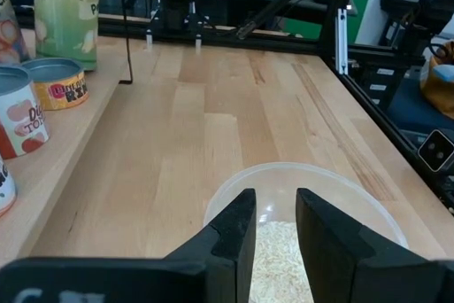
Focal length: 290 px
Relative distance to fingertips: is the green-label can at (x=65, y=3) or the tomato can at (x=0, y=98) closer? the tomato can
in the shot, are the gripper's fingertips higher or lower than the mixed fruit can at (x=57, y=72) lower
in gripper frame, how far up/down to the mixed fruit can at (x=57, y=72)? up by 0.030 m
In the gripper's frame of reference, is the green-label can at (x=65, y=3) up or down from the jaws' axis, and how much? up by 0.099 m
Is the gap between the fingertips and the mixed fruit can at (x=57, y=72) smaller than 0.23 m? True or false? false
